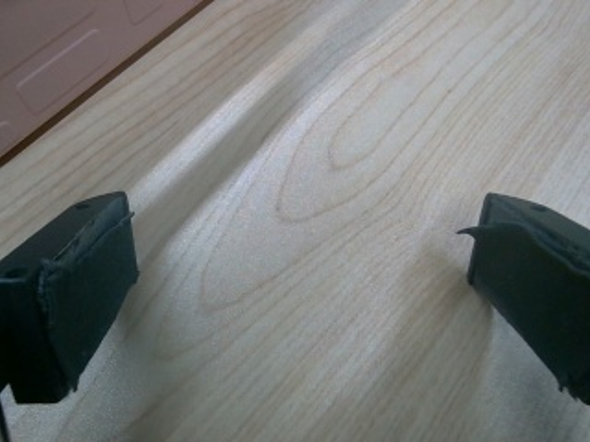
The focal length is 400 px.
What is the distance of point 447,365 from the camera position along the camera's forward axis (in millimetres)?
94

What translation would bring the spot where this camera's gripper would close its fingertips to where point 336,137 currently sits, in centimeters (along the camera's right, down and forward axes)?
(0.8, -2.7, 0.6)

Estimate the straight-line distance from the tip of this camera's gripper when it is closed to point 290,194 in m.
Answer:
0.011

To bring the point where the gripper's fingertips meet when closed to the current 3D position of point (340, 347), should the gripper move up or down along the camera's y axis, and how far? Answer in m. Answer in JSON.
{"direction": "down", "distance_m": 0.027}

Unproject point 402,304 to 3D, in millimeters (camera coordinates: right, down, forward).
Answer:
(26, 20, 99)

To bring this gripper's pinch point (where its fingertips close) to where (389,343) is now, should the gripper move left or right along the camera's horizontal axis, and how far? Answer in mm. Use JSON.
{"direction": "right", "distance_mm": 19}

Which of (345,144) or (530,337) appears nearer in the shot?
(530,337)

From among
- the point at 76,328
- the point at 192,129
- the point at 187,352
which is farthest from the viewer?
the point at 192,129

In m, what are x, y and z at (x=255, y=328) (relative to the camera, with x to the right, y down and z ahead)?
(-0.009, 0.026, 0.095)

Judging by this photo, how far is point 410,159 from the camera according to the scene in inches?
4.58

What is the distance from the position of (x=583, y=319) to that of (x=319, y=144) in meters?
0.074

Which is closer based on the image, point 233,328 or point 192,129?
point 233,328

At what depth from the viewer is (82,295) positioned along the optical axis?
6.7cm

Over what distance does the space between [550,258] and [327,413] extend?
5.4cm

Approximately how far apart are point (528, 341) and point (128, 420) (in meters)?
0.083

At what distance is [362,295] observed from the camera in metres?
0.099

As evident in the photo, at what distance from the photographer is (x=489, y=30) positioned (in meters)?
0.140

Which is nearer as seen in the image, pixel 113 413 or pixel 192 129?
pixel 113 413

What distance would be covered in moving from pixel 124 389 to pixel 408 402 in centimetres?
6.4

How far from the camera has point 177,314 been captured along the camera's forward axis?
0.311ft

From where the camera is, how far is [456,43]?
136mm

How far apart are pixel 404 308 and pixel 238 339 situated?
41 millimetres

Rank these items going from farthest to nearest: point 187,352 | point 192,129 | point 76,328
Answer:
1. point 192,129
2. point 187,352
3. point 76,328

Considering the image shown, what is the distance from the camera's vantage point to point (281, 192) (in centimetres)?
11.0

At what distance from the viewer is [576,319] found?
67 mm

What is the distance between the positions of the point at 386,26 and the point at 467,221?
0.242ft

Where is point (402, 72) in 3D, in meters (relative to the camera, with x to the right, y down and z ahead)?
(0.034, -0.047, 0.130)
